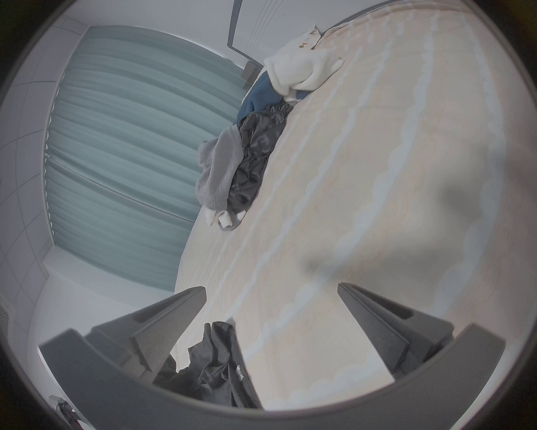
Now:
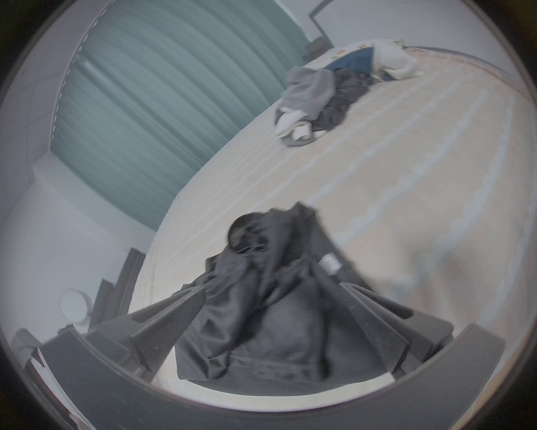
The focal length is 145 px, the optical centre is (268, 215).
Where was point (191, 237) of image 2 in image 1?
hidden
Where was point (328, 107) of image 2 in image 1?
[234, 189]
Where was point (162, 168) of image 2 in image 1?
[159, 235]
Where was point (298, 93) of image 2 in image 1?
[203, 188]
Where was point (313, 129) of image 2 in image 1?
[234, 213]
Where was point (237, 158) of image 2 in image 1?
[205, 229]
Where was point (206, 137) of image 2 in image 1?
[187, 197]
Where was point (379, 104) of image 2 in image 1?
[289, 152]
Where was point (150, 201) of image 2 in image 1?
[159, 267]
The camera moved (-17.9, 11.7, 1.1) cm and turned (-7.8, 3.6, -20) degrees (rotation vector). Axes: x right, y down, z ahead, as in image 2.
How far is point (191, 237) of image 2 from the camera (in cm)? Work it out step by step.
In image 1: hidden, so can't triangulate
Estimated depth ≈ 43.9 cm
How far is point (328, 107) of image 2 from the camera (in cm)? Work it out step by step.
In image 1: (234, 189)
Lens distortion: too large to triangulate
Estimated depth ≈ 24.4 cm
